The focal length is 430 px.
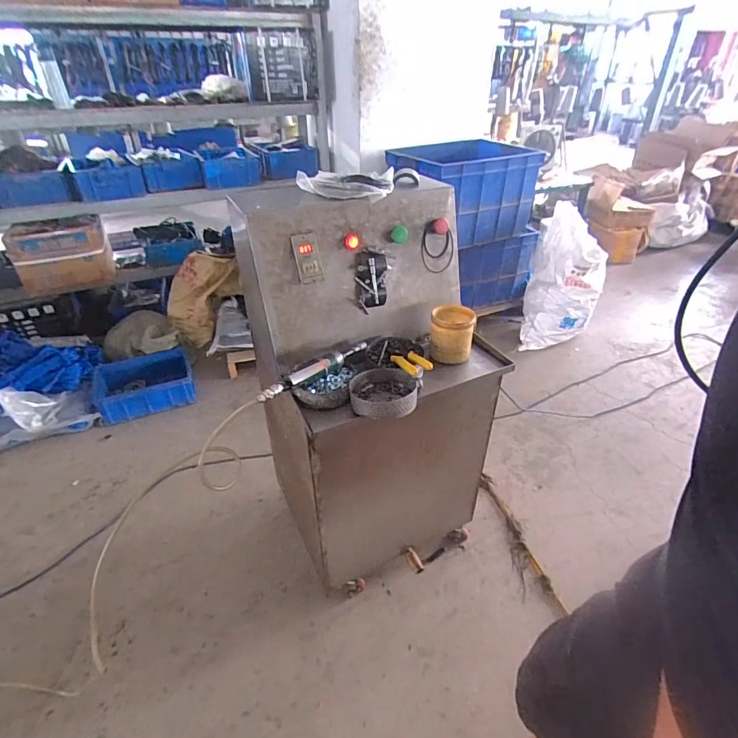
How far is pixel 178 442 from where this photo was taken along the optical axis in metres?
1.84

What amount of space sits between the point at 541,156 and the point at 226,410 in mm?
1920

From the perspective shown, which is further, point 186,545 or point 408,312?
point 186,545

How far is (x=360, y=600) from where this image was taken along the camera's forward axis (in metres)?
1.28

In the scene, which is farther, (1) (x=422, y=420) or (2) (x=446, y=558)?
(2) (x=446, y=558)

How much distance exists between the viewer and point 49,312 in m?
2.39

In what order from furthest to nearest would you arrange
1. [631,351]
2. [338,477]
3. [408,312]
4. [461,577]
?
[631,351]
[461,577]
[408,312]
[338,477]

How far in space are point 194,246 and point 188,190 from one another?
318 mm

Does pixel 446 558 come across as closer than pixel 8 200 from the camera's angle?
Yes

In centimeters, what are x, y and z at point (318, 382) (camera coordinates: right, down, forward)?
(-10.7, 2.9, 90.9)

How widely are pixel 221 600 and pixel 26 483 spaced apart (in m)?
1.00

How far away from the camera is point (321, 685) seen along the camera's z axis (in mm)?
1104

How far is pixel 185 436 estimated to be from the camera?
187.2cm

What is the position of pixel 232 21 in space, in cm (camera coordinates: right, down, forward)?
(-71.0, -181.2, 226.3)

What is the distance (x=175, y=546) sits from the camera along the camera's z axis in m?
1.43

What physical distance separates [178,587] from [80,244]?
176.6 centimetres

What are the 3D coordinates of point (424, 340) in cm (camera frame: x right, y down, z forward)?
(14.3, -7.3, 112.2)

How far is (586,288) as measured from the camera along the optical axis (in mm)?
2197

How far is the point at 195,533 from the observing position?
1479 mm

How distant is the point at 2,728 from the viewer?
3.433 ft

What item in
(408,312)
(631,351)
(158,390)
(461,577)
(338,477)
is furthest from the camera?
(631,351)

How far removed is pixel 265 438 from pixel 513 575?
1110 mm

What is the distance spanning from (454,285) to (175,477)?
4.204 ft
